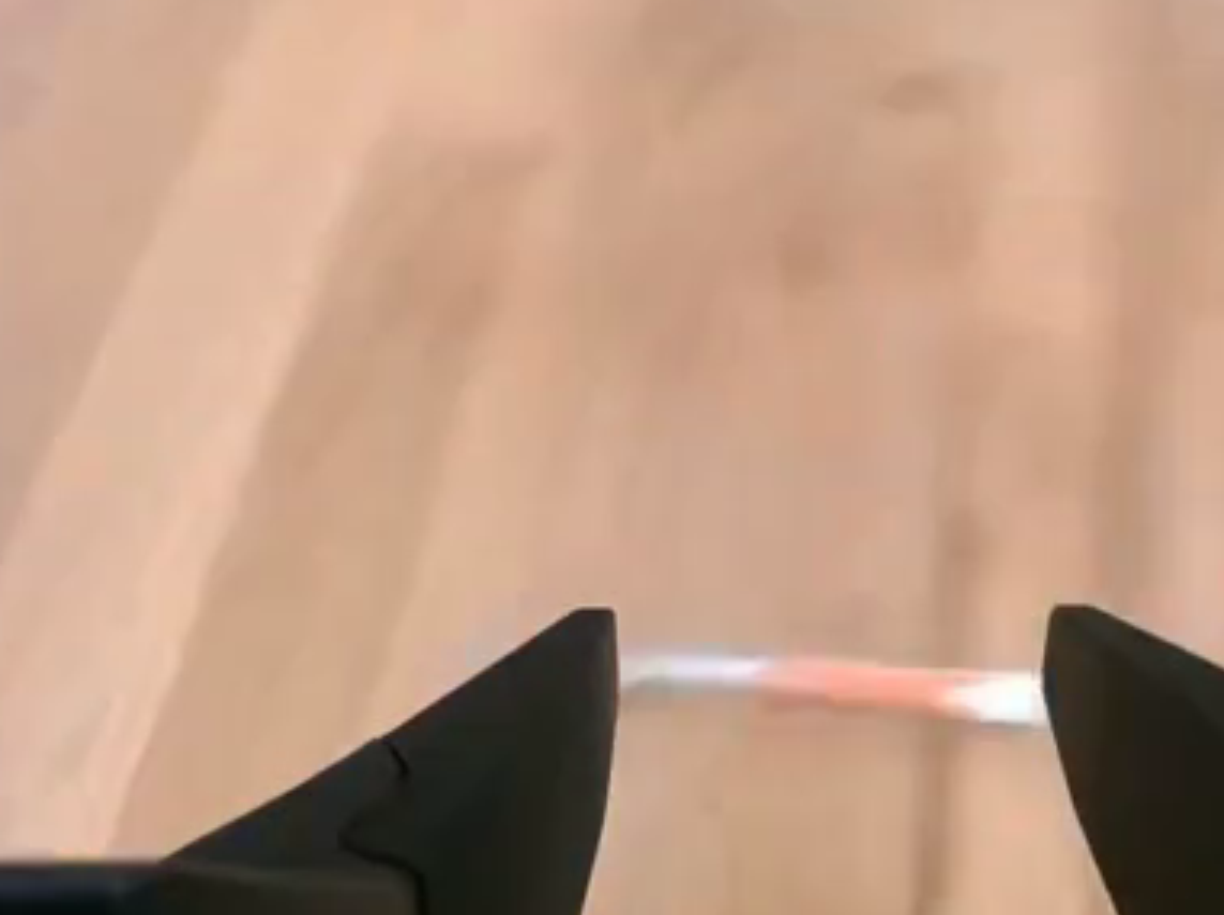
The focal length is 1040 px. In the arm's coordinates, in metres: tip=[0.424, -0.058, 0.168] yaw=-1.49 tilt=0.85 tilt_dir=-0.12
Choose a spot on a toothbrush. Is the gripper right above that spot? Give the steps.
Toothbrush: pixel (840, 685)
Spot straight below the gripper: (629, 842)
Gap right in the picture ≈ 0.053 m
Gap up in the picture ≈ 0.040 m
Picture right, in the arm's axes = (cos(yaw), sin(yaw)) = (cos(-1.49), sin(-1.49)) = (0.081, -0.997)
Picture up, in the arm's axes = (-sin(yaw), cos(yaw)) = (0.997, 0.081)
Move = gap right * picture right + gap up * picture up = 0.053 * (0.081, -0.997) + 0.040 * (0.997, 0.081) = (0.044, -0.050) m
Goal = tip + move = (0.424, -0.058) + (0.044, -0.050) = (0.468, -0.108) m
Length of the move = sqrt(0.044^2 + (-0.050)^2) = 0.067 m
Lined up (within 0.02 m)? 0.067 >= 0.02, so no
